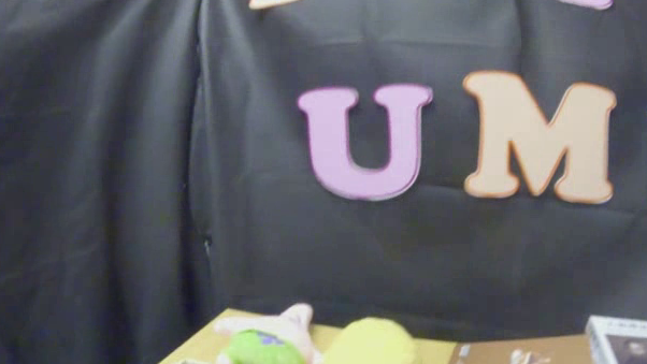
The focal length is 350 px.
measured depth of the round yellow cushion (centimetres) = 46.2
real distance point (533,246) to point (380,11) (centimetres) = 75.4
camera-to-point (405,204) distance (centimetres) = 80.8
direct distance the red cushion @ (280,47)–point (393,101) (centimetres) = not in view
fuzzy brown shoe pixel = can't see any fuzzy brown shoe
